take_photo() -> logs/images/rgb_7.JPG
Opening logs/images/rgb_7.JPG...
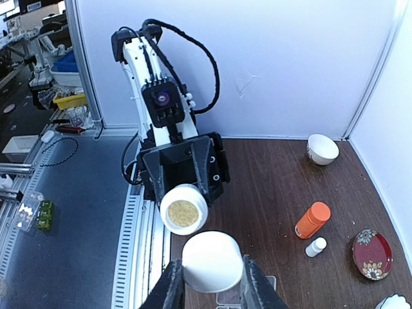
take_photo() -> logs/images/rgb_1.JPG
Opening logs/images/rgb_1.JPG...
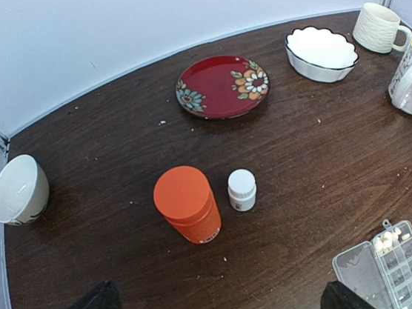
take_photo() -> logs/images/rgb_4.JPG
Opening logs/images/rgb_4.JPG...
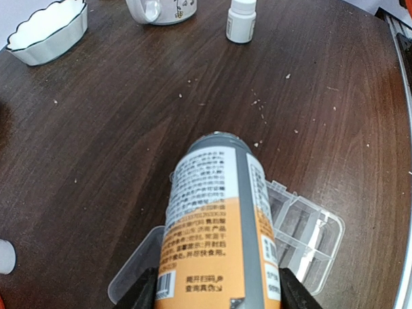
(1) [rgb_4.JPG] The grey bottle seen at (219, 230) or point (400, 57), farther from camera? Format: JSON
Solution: {"result": "point (400, 57)"}
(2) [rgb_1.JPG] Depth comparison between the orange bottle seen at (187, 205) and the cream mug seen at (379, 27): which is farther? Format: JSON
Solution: {"result": "cream mug"}
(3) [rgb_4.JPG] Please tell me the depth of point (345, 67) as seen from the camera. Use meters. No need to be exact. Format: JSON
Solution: {"result_m": 0.26}
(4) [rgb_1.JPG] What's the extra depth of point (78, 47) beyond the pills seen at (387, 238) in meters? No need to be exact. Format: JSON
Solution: {"result_m": 0.19}
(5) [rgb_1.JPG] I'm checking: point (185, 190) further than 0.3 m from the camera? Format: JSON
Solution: {"result": false}
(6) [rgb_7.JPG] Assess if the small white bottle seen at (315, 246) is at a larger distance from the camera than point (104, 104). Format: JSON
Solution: {"result": false}
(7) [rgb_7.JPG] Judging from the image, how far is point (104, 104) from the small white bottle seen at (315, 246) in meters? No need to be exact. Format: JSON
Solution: {"result_m": 0.76}
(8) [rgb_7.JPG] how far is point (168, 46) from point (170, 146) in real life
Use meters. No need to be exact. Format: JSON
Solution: {"result_m": 0.46}
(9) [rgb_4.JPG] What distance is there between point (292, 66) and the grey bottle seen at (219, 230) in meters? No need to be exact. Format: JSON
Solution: {"result_m": 0.24}
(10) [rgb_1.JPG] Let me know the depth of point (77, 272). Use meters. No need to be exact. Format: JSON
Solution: {"result_m": 0.29}
